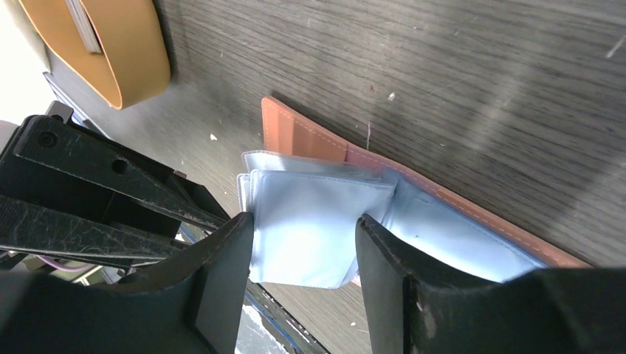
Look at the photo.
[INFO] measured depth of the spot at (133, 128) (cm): 41.1
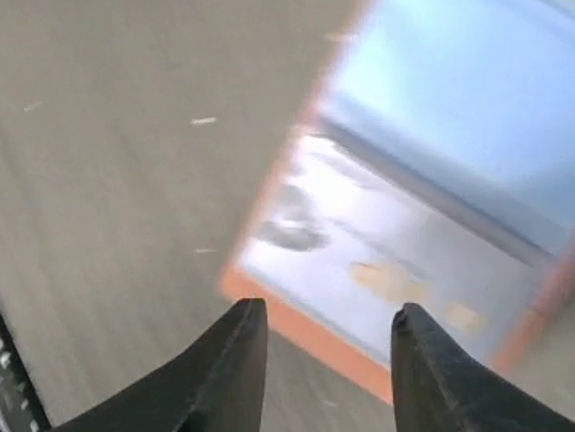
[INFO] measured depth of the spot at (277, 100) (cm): 25.1
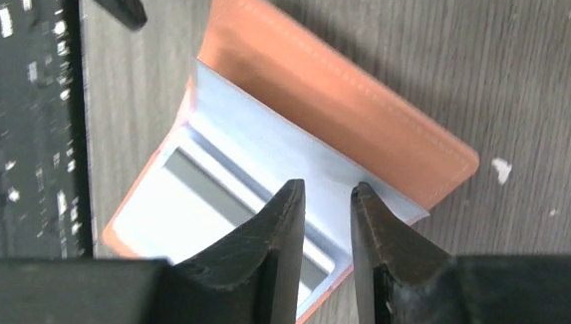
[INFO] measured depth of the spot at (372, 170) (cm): 15.6
